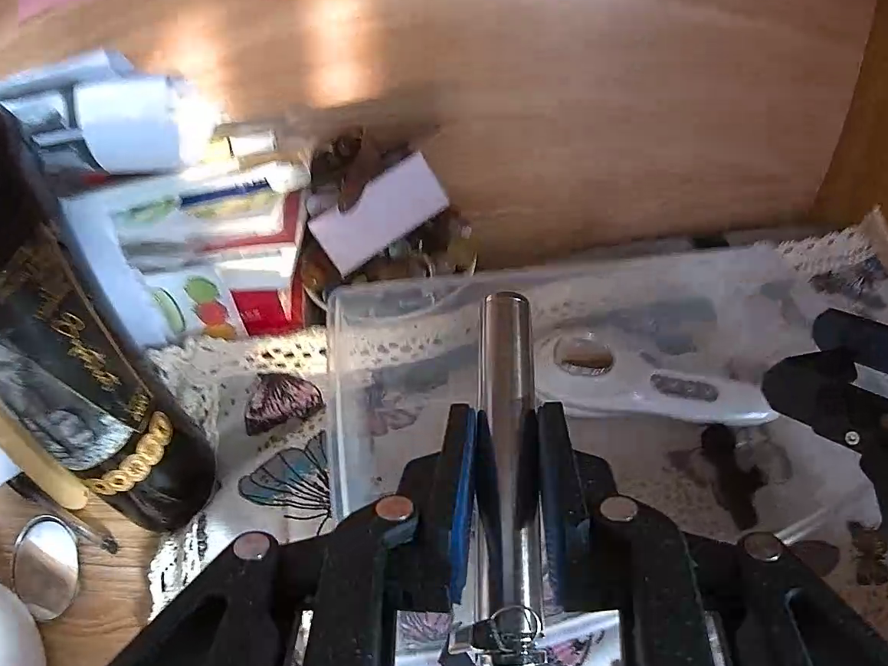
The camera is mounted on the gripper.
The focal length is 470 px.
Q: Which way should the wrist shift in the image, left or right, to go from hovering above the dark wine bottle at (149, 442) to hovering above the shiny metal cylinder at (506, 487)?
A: Right.
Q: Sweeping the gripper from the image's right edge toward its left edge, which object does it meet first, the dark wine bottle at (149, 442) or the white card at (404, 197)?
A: The white card.
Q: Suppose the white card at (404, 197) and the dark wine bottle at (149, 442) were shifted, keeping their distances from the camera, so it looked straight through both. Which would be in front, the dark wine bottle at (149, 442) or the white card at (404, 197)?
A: The dark wine bottle.
